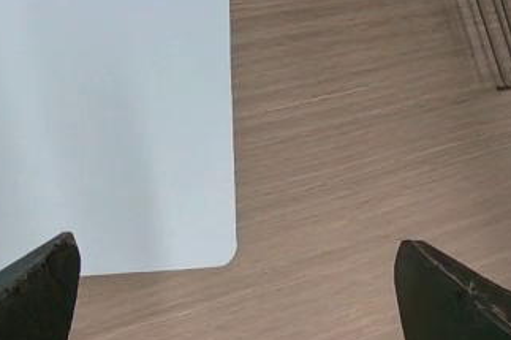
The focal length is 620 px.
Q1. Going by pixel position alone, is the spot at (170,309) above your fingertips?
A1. no

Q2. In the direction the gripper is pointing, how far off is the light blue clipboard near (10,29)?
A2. 19.2 centimeters

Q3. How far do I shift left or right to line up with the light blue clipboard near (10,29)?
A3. left: 12.7 centimeters

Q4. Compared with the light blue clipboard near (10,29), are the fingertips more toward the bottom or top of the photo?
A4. bottom

